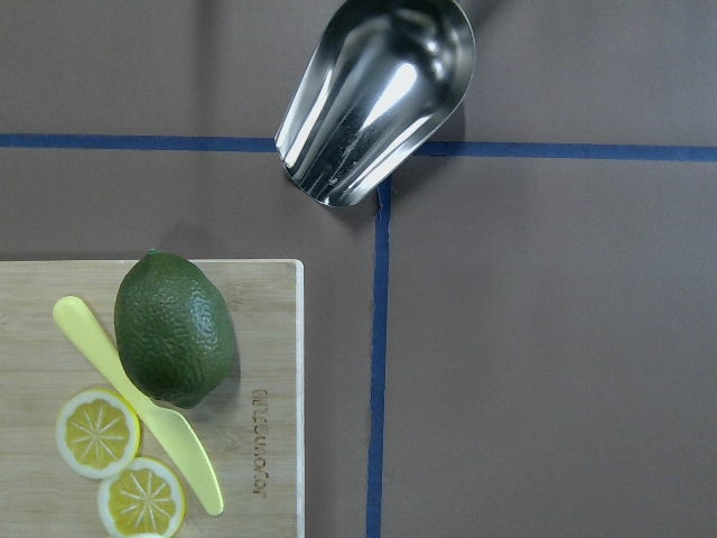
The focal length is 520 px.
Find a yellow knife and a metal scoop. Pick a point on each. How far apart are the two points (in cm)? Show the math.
Yellow knife: pixel (75, 319), depth: about 34.3 cm
Metal scoop: pixel (387, 77), depth: about 33.5 cm
Difference across the image: about 25.9 cm
Depth difference = 34.3 - 33.5 = 0.8 cm
Straight-line distance = sqrt(difference across the image^2 + depth difference^2) = sqrt(25.9^2 + 0.8^2) = 25.9 cm
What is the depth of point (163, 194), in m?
0.365
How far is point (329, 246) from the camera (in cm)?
35.9
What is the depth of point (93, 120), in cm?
36.9
